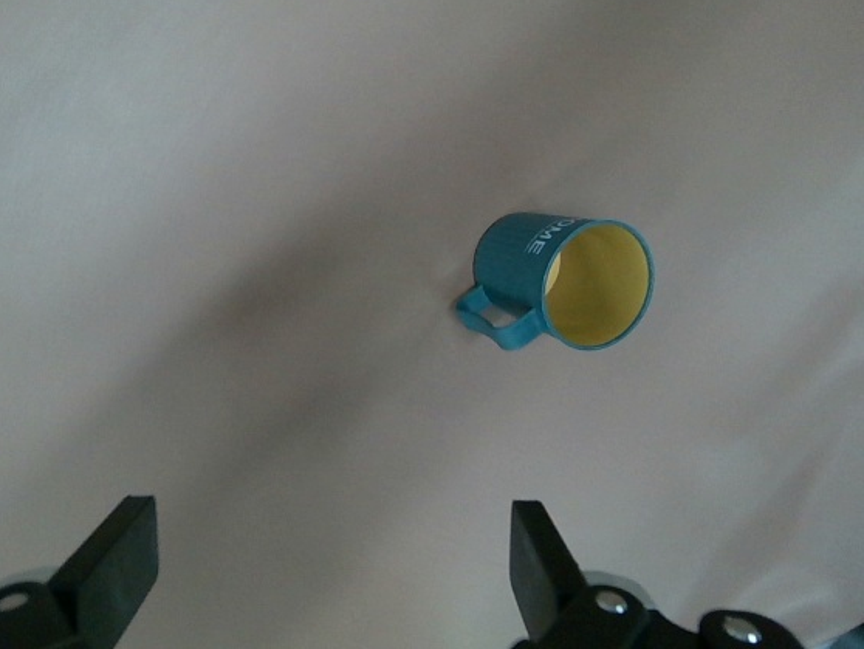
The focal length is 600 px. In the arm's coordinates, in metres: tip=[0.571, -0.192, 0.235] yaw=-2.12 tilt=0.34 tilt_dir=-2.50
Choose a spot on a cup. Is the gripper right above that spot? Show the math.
Cup: pixel (601, 270)
Spot straight below the gripper: (241, 307)
Gap right in the image ≈ 0.232 m
Gap up in the image ≈ 0.017 m
Image right, in the arm's axes = (cos(yaw), sin(yaw)) = (cos(-2.12), sin(-2.12)) = (-0.522, -0.853)
Image up, in the arm's axes = (-sin(yaw), cos(yaw)) = (0.853, -0.522)
Move = gap right × image right + gap up × image up = 0.232 × (-0.522, -0.853) + 0.017 × (0.853, -0.522) = (-0.107, -0.207) m
Target = tip + move = (0.571, -0.192) + (-0.107, -0.207) = (0.464, -0.399) m
Length of the move = √((-0.107)² + (-0.207)²) = 0.233 m
Lined up (within 0.02 m)? 0.233 ≥ 0.02, so no
